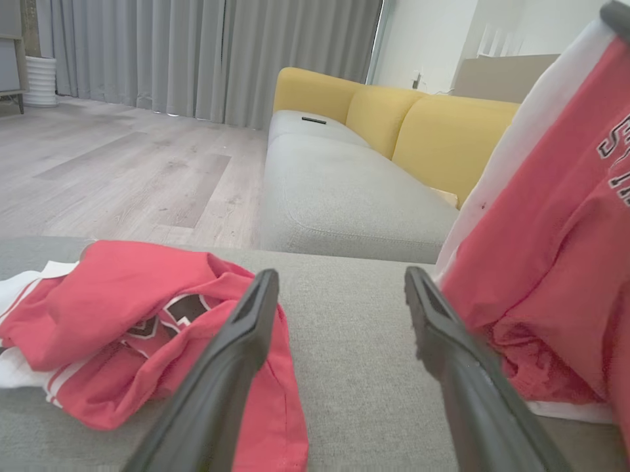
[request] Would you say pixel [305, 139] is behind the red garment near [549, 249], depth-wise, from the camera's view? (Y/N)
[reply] Y
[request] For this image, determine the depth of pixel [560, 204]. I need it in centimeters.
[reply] 20.3 cm
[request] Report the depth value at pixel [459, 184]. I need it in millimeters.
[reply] 1047 mm
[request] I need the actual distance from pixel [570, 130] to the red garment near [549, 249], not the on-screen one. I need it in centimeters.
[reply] 8.2 cm
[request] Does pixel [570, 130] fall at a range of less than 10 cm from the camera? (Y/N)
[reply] N
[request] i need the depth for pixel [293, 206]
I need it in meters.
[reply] 0.723 m
